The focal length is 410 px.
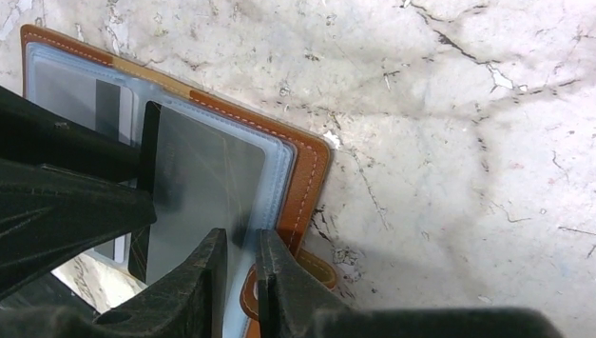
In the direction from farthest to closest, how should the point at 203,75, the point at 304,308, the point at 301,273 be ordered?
the point at 203,75 → the point at 301,273 → the point at 304,308

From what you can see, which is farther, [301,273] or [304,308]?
[301,273]

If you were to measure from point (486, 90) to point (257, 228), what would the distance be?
8.5cm

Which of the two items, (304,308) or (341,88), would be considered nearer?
(304,308)

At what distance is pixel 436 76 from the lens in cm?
11.8

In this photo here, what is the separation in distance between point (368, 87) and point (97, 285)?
7.31 inches

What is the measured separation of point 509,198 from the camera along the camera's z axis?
0.117m

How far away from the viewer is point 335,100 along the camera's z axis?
13.2 centimetres

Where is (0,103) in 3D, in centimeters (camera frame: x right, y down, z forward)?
(-10.0, -2.2, 13.1)

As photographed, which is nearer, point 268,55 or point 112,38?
point 268,55

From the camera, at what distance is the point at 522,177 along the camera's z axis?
11.4 centimetres

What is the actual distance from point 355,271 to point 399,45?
0.245ft

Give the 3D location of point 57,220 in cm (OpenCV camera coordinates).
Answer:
(-8.1, 1.7, 13.1)

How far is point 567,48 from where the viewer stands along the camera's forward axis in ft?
0.340

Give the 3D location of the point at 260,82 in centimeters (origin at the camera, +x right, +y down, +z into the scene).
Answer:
(-1.3, -3.0, 14.3)

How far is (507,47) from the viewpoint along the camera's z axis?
0.109 meters

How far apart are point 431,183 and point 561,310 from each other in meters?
0.049

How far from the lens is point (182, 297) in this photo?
3.21 inches

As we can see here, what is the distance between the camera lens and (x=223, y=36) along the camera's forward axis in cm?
14.5

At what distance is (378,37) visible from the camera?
0.122 meters

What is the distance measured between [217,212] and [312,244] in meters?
0.038

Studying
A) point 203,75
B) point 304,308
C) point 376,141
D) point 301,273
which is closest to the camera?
point 304,308
